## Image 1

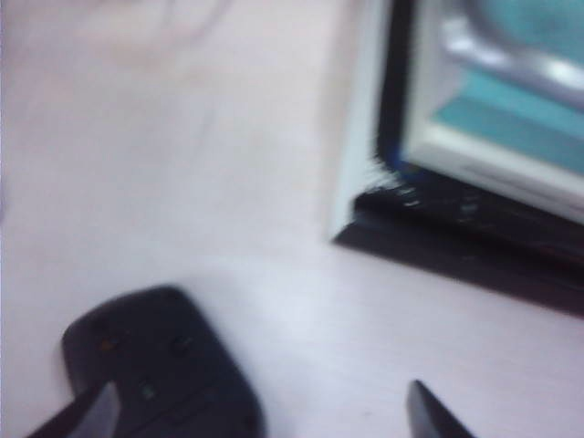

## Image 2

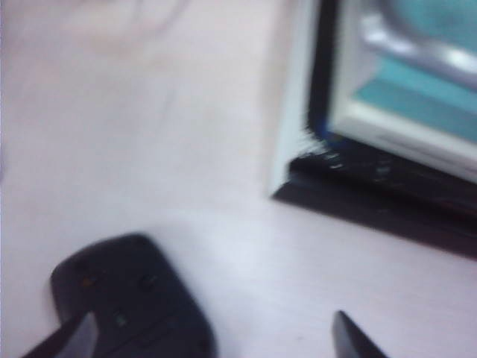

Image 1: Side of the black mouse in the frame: left.
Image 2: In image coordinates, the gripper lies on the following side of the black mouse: right.
